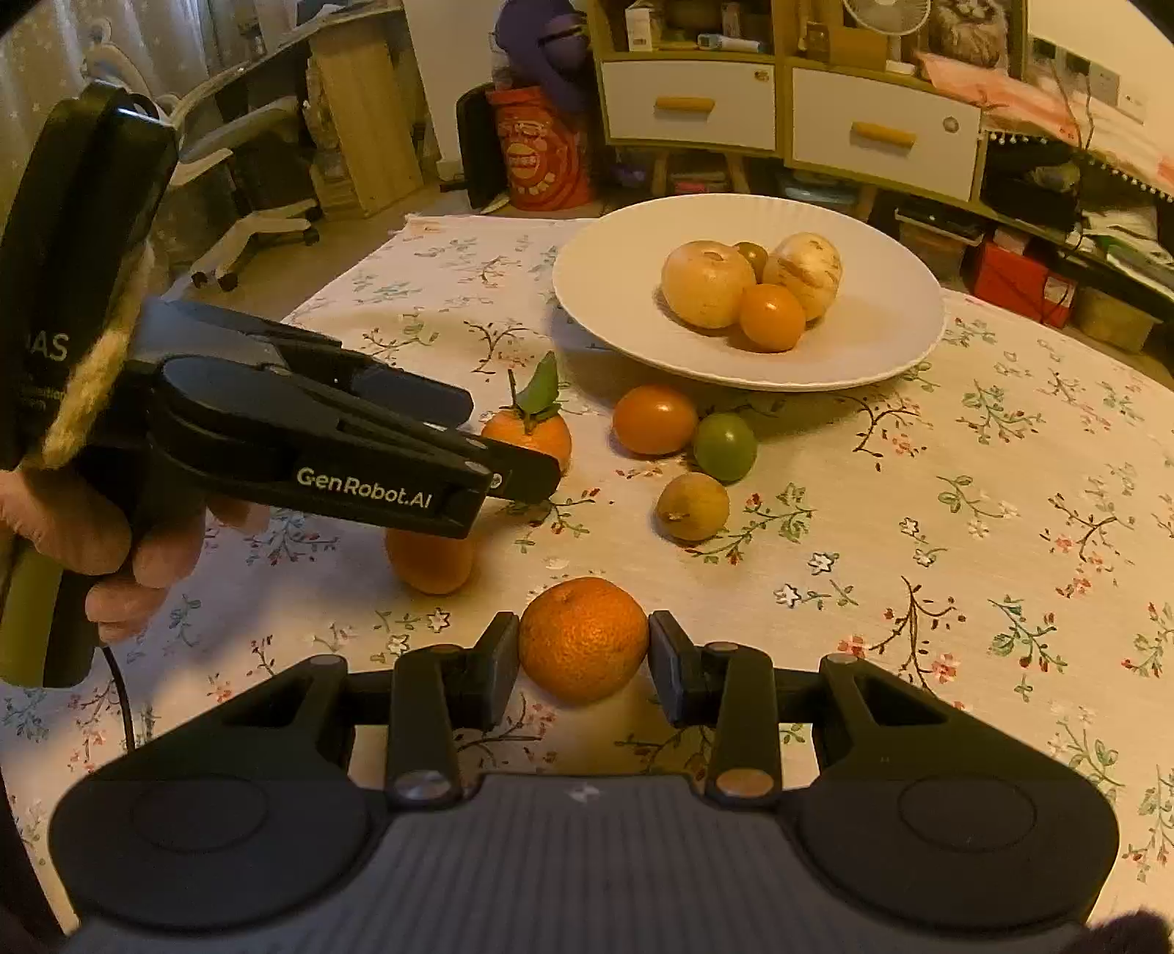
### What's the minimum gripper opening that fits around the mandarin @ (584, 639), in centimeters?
approx. 3.3 centimeters

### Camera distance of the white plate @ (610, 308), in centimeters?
approx. 26.6 centimeters

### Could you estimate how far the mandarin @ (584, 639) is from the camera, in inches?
approx. 5.2 inches

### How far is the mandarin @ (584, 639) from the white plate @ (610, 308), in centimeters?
approx. 18.8 centimeters

